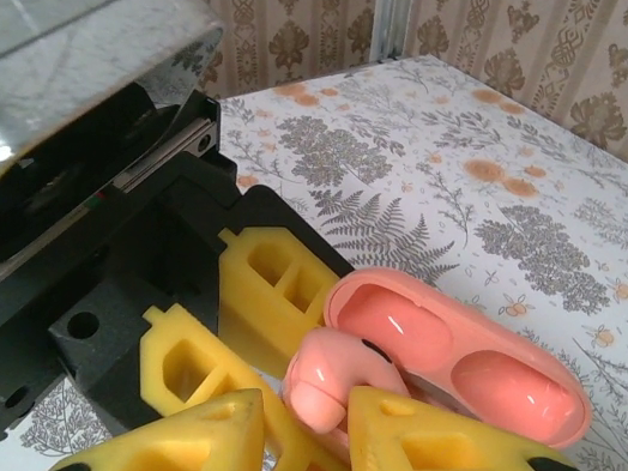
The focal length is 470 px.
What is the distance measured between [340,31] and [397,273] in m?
0.717

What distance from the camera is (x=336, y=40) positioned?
744mm

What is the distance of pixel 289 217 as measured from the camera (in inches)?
4.90

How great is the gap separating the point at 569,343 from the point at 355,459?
0.318 meters

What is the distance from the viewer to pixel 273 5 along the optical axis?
0.654m

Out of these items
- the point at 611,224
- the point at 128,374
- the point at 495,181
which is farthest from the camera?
the point at 495,181

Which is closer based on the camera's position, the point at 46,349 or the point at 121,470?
the point at 121,470

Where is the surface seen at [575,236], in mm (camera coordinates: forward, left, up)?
(432, -240, -1)

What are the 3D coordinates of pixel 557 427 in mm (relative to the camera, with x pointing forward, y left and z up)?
(100, -51, -40)

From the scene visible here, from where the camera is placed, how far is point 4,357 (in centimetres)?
9.4

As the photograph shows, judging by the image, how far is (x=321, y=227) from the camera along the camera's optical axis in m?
0.430

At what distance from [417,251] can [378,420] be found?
34.5cm

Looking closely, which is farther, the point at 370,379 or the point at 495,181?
the point at 495,181

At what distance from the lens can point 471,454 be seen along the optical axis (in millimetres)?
69

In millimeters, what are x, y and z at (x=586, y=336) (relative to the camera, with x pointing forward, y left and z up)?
(351, -202, -75)

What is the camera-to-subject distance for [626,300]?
0.378m

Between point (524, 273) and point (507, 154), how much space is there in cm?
18.8

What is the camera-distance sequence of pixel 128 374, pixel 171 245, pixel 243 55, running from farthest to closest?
pixel 243 55 → pixel 171 245 → pixel 128 374

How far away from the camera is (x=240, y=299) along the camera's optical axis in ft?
0.393

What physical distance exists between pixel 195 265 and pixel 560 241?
0.397 metres

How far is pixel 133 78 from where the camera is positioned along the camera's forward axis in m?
0.054

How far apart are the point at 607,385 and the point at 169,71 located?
14.17 inches

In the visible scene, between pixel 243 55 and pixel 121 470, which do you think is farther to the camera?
pixel 243 55
